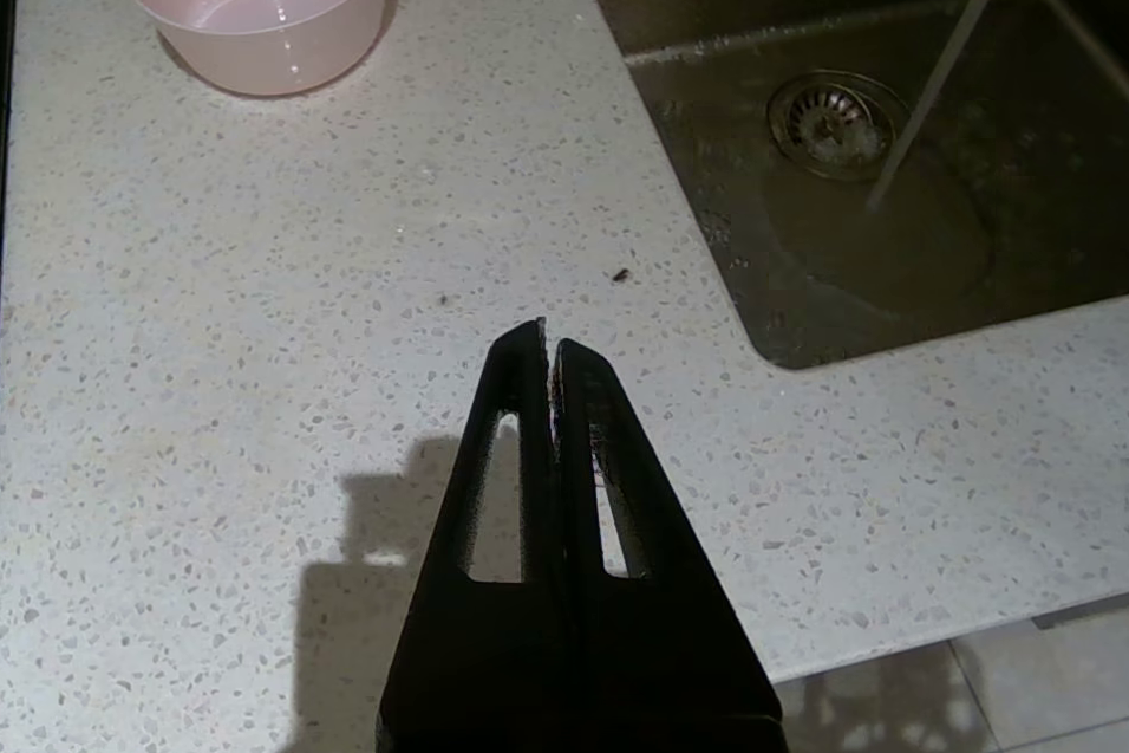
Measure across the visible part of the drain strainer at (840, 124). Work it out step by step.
Real span ~ 10.2 cm
Endpoints: (775, 93), (890, 148)
Span in the image = sqrt((890 - 775)**2 + (148 - 93)**2) = 127 px
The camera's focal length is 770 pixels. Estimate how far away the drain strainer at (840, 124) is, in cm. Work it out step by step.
Depth = focal length * real span / span in the image = 770 * 10.2 / 127 = 61.8 cm
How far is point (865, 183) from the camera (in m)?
0.591
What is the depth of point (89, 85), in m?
0.368
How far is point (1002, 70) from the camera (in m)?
0.639
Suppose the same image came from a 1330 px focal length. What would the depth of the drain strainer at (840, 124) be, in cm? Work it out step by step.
Depth = focal length * real span / span in the image = 1330 * 10.2 / 127 = 106.8 cm
